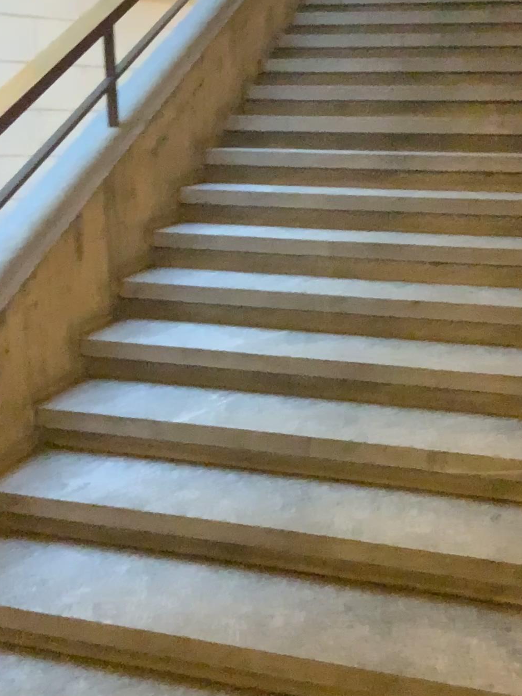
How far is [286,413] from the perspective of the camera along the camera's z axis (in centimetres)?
270

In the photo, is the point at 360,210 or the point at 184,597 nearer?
the point at 184,597

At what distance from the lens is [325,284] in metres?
3.23

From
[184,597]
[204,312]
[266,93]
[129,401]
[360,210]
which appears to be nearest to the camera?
[184,597]

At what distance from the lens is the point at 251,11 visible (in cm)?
463

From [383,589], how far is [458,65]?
10.8 ft

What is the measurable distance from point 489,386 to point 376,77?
2487mm

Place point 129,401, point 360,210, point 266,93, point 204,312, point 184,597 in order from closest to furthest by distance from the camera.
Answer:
point 184,597 < point 129,401 < point 204,312 < point 360,210 < point 266,93

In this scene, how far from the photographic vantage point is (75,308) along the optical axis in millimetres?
3009

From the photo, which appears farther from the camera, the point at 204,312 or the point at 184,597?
the point at 204,312

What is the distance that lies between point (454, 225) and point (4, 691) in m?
2.42

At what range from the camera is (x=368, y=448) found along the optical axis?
8.20 ft

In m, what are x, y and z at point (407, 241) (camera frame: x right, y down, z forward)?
(0.60, -0.43, 3.40)

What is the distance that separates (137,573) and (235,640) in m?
0.41

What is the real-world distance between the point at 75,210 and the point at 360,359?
113 centimetres

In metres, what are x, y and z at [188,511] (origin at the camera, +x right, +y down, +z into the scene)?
(-0.21, 0.47, 2.38)

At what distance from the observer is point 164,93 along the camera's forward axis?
3.69 metres

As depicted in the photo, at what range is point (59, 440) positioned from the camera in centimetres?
280

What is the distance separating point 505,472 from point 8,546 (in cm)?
146

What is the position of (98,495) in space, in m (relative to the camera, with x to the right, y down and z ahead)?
(-0.48, 0.43, 2.46)

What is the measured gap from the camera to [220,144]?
4.14 metres

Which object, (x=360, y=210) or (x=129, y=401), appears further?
(x=360, y=210)

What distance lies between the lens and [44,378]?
2823 millimetres
